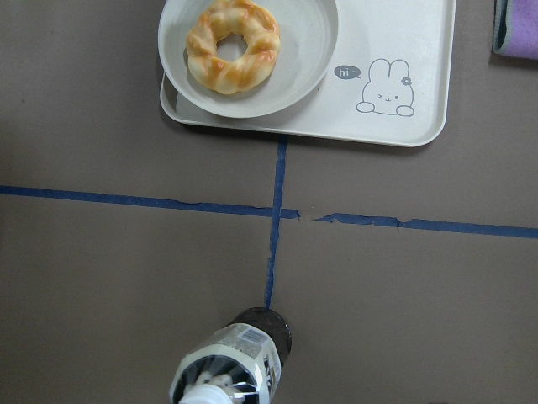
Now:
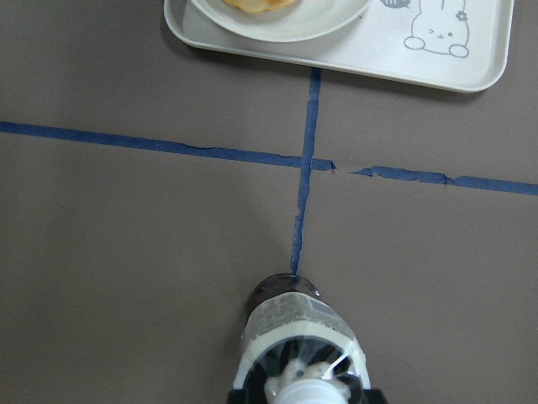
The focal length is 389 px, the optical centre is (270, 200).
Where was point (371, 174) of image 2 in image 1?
[331, 220]
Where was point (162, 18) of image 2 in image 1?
[159, 103]
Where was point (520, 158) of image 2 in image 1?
[466, 201]
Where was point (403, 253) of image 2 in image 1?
[362, 289]
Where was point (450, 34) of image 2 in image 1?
[396, 97]
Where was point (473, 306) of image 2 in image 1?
[428, 336]
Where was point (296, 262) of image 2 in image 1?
[269, 297]
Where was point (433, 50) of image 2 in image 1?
[382, 112]
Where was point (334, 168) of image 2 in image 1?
[299, 216]
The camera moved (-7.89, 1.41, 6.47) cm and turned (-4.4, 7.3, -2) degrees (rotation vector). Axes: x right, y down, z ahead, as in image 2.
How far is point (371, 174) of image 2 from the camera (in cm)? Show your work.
In image 1: (331, 220)
Lens distortion: small
With the camera's turn undone = (331, 220) rotated by (4.4, -7.3, 2) degrees = (281, 191)
Disparity in x = 281 - 371 = -90 px
Pixels from centre = 281 - 270 = 11 px
Depth = (focal length * move right - pixels from centre * move ahead) / disparity = (389 * (-7.89) - 11 * 6.47) / (-90) = (-3069.21 - 71.17) / (-90) = -3140.38 / (-90) = 34.9 cm
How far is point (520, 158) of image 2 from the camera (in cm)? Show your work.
In image 1: (466, 201)
Lens distortion: small
With the camera's turn undone = (466, 201) rotated by (4.4, -7.3, 2) degrees = (408, 177)
Disparity in x = 408 - 520 = -112 px
Pixels from centre = 408 - 270 = 138 px
Depth = (focal length * move right - pixels from centre * move ahead) / disparity = (389 * (-7.89) - 138 * 6.47) / (-112) = (-3069.21 - 892.86) / (-112) = -3962.07 / (-112) = 35.4 cm
